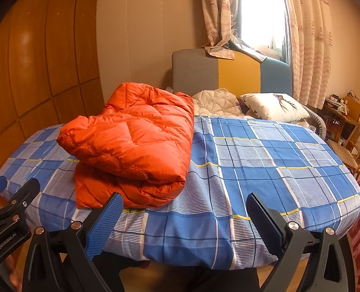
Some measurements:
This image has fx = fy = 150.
Query: how much further back is the headboard at <231, 70> compared to the surface at <170, 284>
Result: 54.2cm
Query: how much further back is the surface at <224, 145> compared to the surface at <180, 161>
Result: 19.9cm
Query: how much further back is the surface at <135, 29> compared to the surface at <105, 193>
Result: 89.9cm
Query: Where along the depth axis is the surface at <186, 219>, counting from the camera?
Result: 29.3cm
Query: Along the viewing direction, how far away is the surface at <129, 136>?
Result: 29.9cm
Query: What is the true 3D distance from the surface at <224, 145> to the surface at <170, 284>?
Result: 73.7cm
